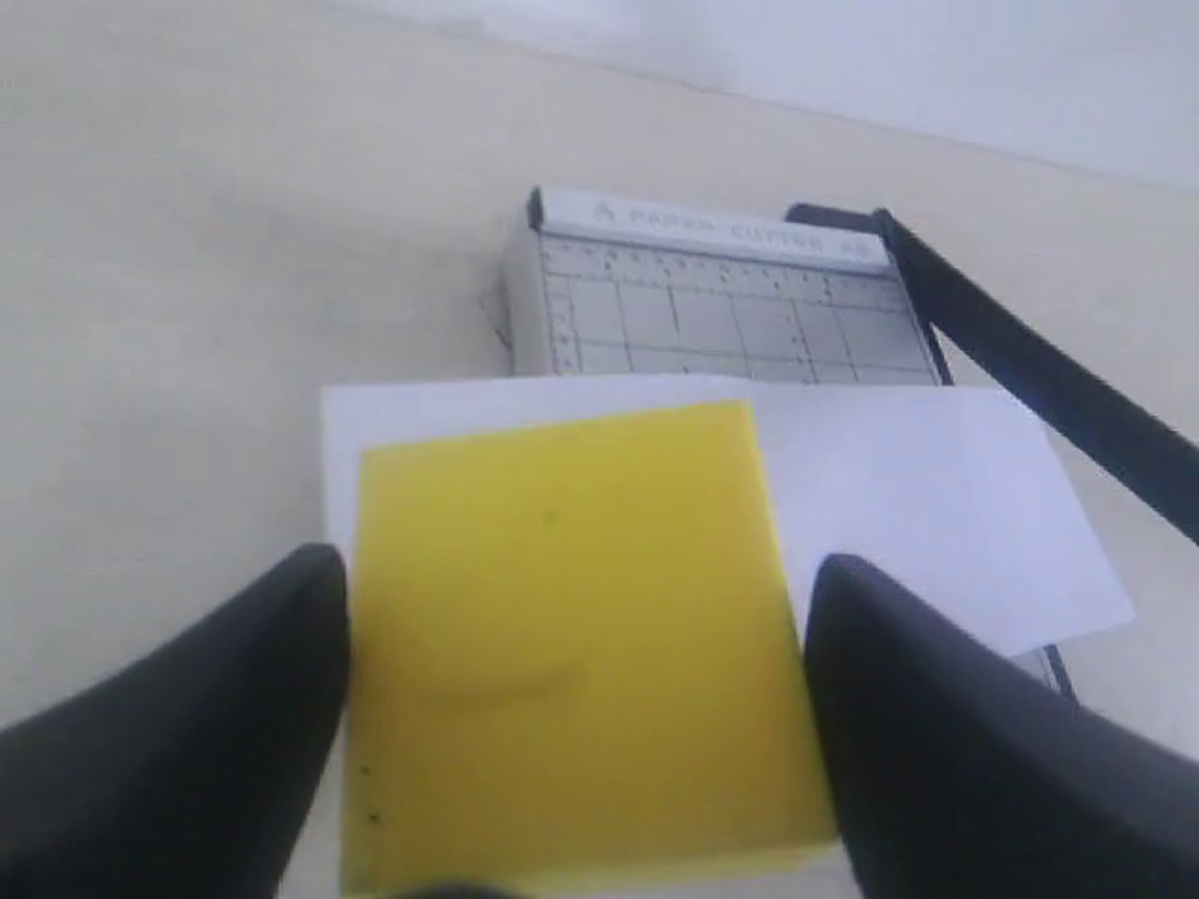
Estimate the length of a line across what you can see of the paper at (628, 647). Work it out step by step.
Physical size ~ 5.7 cm
Edges: (355, 674), (793, 631)
Size in pixels = sqrt((793 - 355)**2 + (674 - 631)**2) = 440 px
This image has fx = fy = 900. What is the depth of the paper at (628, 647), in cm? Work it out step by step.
Depth = focal length * physical size / size in pixels = 900 * 5.7 / 440 = 11.7 cm
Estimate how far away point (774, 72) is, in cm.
49.7
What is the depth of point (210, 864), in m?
0.075
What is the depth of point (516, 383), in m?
0.305
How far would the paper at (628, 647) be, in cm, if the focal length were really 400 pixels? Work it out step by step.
Depth = focal length * physical size / size in pixels = 400 * 5.7 / 440 = 5.2 cm
